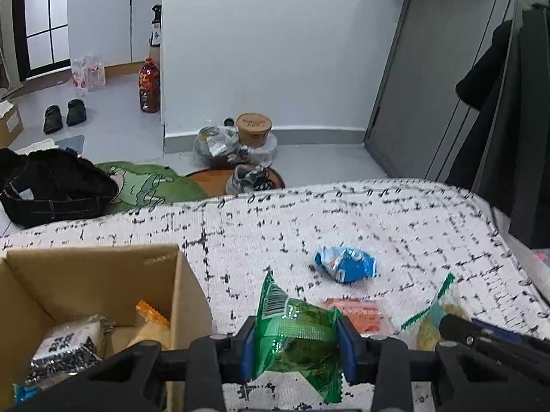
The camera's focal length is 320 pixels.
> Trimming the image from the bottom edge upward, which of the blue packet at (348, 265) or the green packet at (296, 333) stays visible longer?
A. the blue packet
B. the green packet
A.
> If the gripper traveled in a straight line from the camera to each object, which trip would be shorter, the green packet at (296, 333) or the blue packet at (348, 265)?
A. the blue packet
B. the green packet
B.
